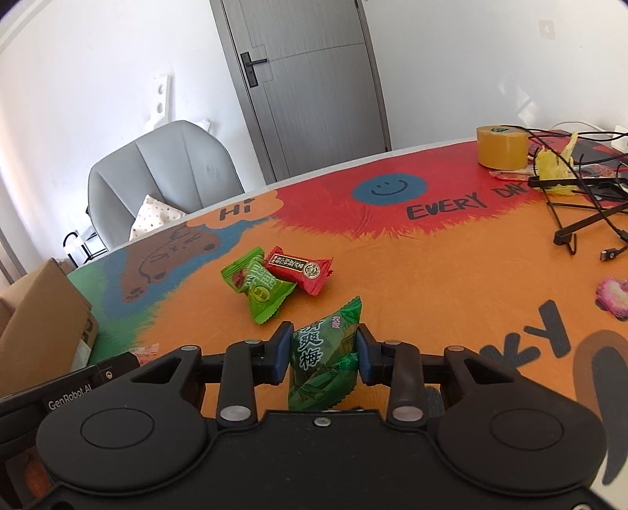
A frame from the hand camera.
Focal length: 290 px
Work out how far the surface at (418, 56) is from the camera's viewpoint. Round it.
41in

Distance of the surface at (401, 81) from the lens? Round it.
52in

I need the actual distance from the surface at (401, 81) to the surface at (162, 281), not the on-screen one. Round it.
60in

